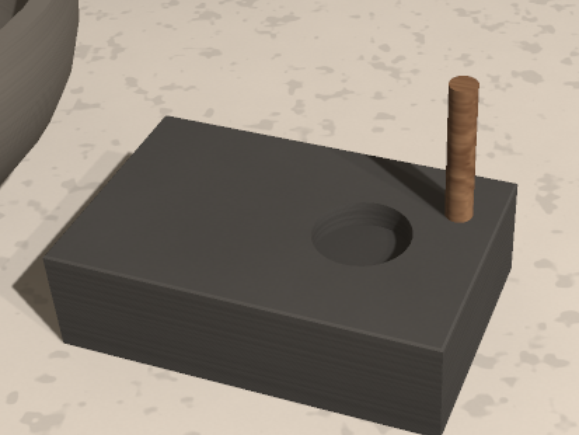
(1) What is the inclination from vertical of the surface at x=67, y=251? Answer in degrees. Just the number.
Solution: 90
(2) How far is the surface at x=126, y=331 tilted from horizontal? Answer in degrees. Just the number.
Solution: 90
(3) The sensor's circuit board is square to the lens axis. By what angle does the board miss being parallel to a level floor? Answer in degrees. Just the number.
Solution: 52
